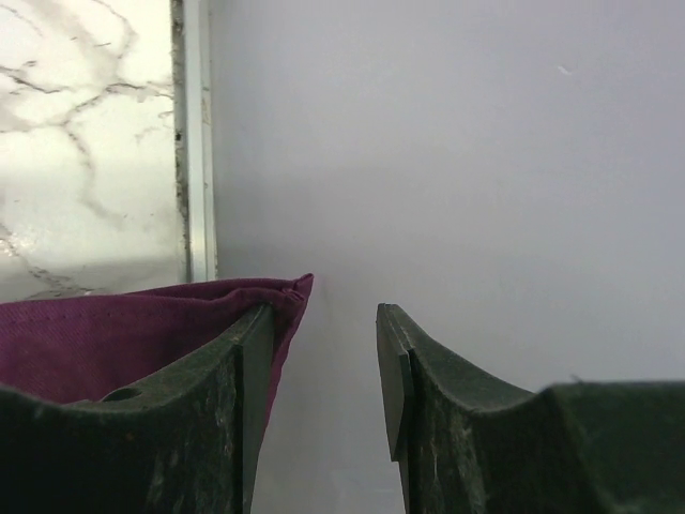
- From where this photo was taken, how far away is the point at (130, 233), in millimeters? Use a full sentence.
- From the viewpoint of this photo, the point at (130, 233) is 225 mm away.
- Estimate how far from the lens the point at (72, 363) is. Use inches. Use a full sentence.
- From the viewpoint of this photo, the point at (72, 363) is 6.9 in away.
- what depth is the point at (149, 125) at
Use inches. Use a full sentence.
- The estimated depth of the point at (149, 125) from the camera is 9.0 in.
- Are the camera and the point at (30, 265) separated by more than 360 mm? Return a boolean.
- false
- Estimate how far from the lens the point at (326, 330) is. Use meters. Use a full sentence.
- The distance from the camera to the point at (326, 330) is 0.212 m.
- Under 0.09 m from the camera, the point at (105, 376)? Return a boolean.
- false
